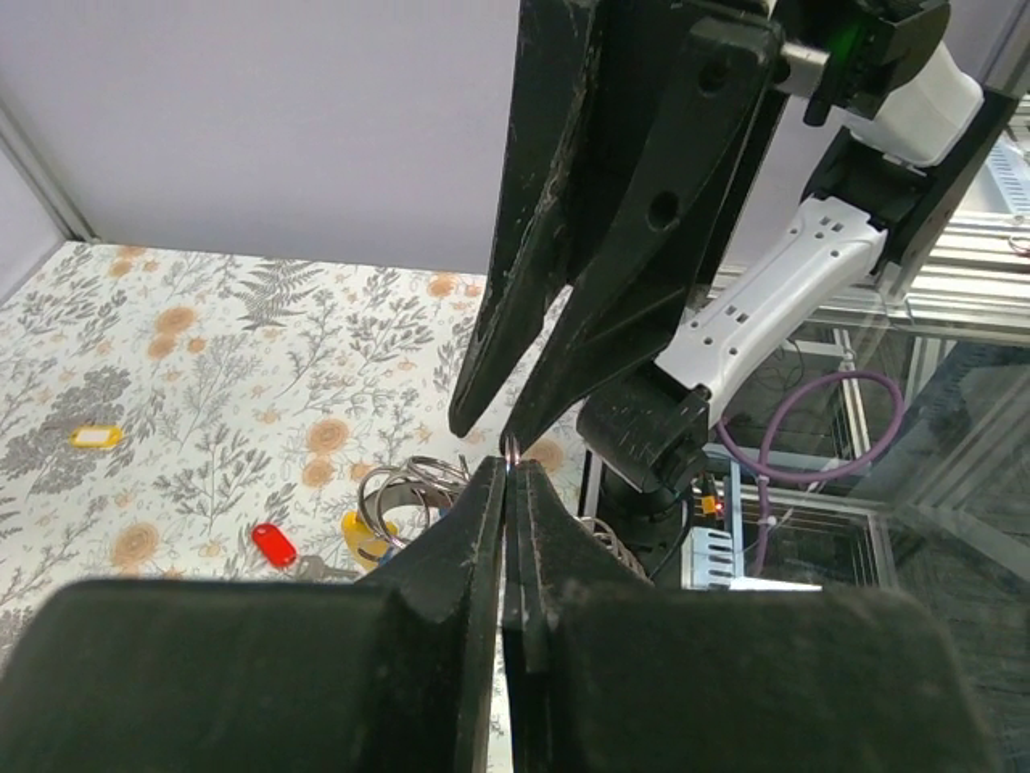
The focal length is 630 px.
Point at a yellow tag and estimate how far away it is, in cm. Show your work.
Pixel: (87, 435)
Endpoints: (71, 435), (121, 438)
Apparent size = √((121 − 71)² + (438 − 435)²) = 50 px
Physical size ≈ 5.1 cm
Distance = focal length × physical size / apparent size = 630 × 5.1 / 50 = 64.3 cm
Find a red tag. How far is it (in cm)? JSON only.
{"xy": [277, 548], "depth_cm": 51.3}
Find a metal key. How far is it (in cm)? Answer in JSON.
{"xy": [309, 567], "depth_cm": 50.8}
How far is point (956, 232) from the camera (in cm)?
74.2
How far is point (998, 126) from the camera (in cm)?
40.5
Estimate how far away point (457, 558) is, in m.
0.086
